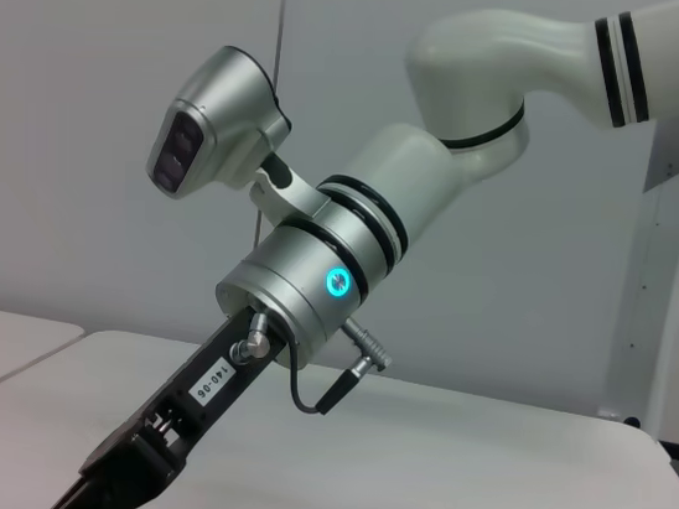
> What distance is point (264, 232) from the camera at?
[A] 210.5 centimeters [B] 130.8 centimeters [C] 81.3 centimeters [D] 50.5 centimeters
[C]
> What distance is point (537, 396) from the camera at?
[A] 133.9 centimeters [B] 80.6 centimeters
[B]
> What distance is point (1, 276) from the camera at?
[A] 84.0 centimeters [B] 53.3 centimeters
[A]
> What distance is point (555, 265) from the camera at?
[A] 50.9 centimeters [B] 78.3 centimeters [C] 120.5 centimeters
[B]
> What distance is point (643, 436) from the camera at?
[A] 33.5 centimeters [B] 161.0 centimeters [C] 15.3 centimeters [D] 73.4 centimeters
[D]
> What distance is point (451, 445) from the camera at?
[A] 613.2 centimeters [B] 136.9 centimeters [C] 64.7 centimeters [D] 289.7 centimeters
[C]
